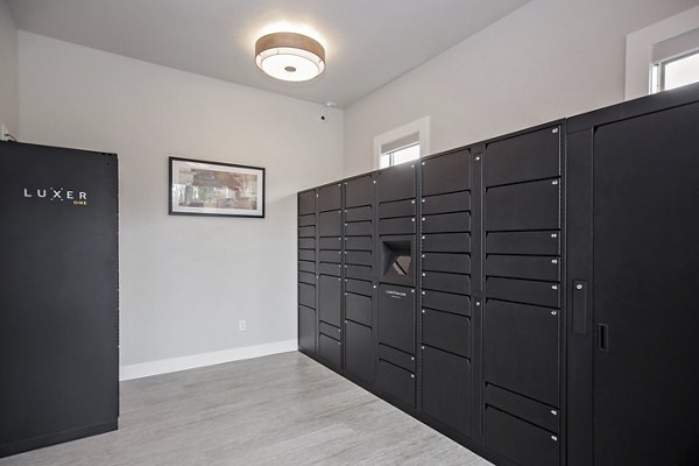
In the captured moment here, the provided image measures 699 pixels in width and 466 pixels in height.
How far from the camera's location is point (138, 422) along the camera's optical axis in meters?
2.59

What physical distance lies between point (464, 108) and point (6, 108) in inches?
136

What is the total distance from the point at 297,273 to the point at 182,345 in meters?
1.43

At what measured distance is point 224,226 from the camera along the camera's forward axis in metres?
3.84

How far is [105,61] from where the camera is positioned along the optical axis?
3252 mm

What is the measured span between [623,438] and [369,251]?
2.01 m

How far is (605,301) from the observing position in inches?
63.0

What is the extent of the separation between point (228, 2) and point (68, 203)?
1.73 meters

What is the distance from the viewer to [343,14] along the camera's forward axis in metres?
2.64

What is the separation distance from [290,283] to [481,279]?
8.65 feet

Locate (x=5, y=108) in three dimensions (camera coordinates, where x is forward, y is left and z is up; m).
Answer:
(2.57, 2.45, 0.88)

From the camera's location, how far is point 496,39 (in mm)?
2730

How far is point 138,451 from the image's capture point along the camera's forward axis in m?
2.23

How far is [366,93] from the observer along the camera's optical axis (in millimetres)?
4113

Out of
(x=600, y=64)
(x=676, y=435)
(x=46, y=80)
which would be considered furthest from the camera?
(x=46, y=80)

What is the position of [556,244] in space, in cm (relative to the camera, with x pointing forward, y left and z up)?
(177, -101, -5)

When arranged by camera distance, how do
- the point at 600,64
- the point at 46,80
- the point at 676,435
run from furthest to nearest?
the point at 46,80 > the point at 600,64 > the point at 676,435

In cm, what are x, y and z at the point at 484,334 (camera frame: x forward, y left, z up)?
(211, -79, -60)

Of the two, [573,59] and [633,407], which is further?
[573,59]

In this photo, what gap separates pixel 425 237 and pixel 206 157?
2.49 metres

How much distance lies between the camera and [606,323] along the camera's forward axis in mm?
1595

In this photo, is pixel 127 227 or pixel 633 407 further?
pixel 127 227

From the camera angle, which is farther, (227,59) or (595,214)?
(227,59)
